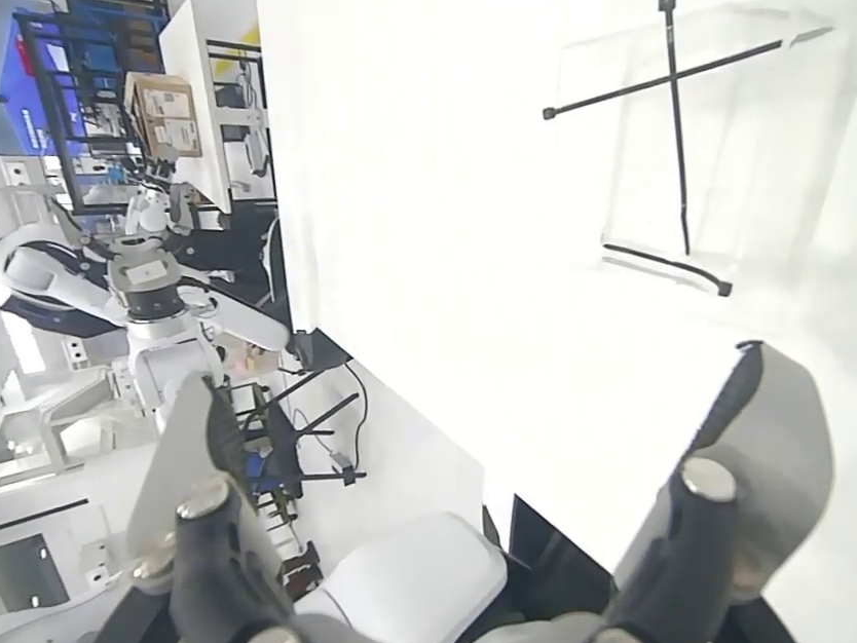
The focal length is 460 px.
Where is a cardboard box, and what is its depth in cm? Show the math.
Pixel: (159, 104)
Edge pixels: (155, 74), (169, 159)
Apparent size = √((169 − 155)² + (159 − 74)²) = 86 px
True size ≈ 26.9 cm
Depth = focal length × true size ÷ apparent size = 460 × 26.9 ÷ 86 = 143.9 cm
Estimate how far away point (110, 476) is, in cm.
503.8
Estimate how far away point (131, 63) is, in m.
3.785
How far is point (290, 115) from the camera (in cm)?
61.4
